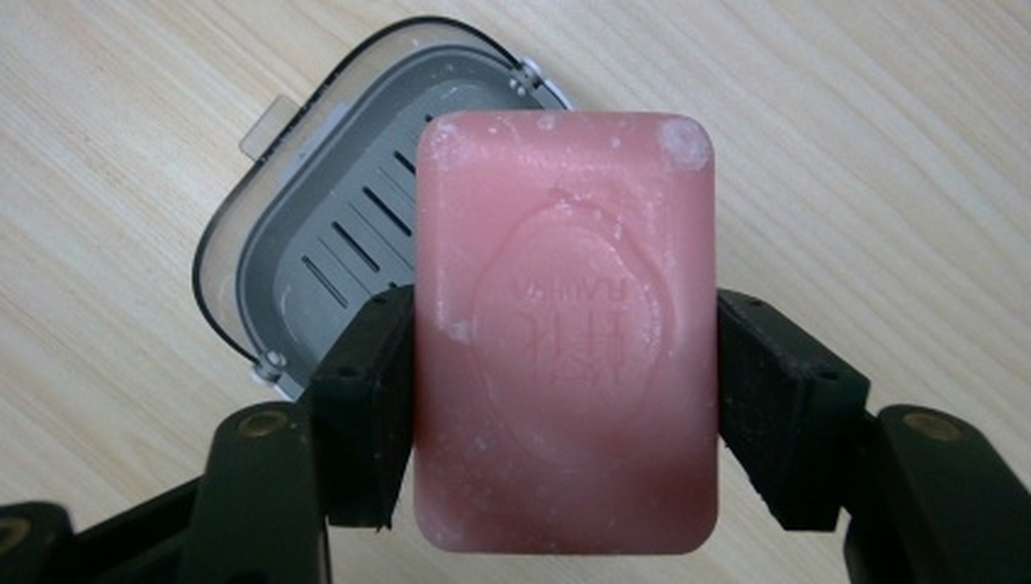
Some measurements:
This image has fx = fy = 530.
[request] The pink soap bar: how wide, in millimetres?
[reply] The pink soap bar: about 49 mm.
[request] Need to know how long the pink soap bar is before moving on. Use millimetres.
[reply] My estimate is 71 mm.
